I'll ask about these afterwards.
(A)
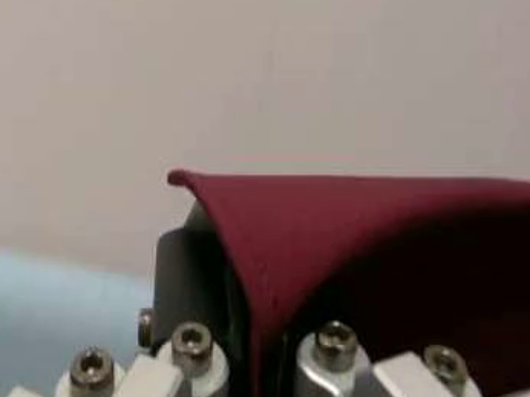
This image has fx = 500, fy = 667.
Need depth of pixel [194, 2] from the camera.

Depth: 600 millimeters.

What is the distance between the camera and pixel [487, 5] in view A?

Approximately 706 millimeters.

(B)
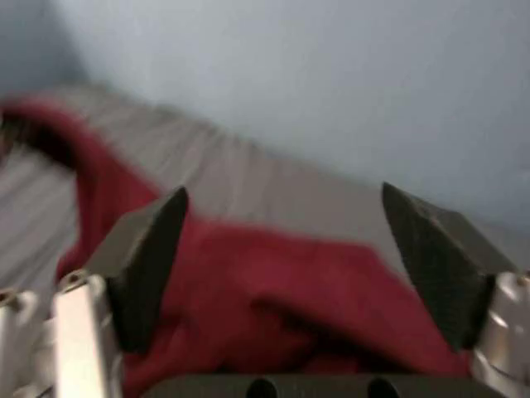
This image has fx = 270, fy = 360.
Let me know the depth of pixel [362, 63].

481 millimeters.

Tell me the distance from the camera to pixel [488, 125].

It's 405 millimeters away.

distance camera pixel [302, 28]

Roughly 523 millimeters.

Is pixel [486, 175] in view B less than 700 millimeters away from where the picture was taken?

Yes

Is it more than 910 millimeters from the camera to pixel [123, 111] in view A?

No

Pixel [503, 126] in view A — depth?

Maybe 727 millimeters.

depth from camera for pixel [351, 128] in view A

Its depth is about 670 millimeters.

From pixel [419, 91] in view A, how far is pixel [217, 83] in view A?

That's roughly 268 millimeters.

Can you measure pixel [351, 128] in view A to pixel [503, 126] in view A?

Looks like 214 millimeters.

